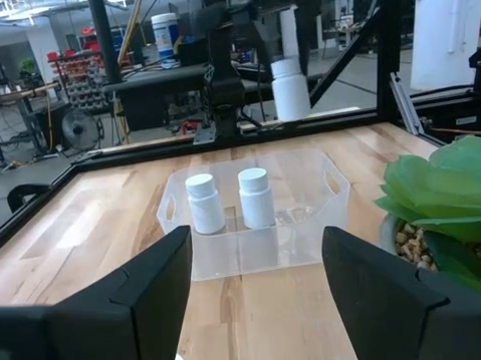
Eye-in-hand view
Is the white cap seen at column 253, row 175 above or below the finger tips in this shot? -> above
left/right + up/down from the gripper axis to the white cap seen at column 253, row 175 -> 0.020 m right; 0.074 m down
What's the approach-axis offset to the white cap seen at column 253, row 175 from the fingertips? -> around 0.290 m
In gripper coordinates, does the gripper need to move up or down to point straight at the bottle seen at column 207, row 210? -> down
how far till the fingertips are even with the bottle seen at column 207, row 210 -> around 0.291 m
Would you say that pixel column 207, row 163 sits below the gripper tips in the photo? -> no
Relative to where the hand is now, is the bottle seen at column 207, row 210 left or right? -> left
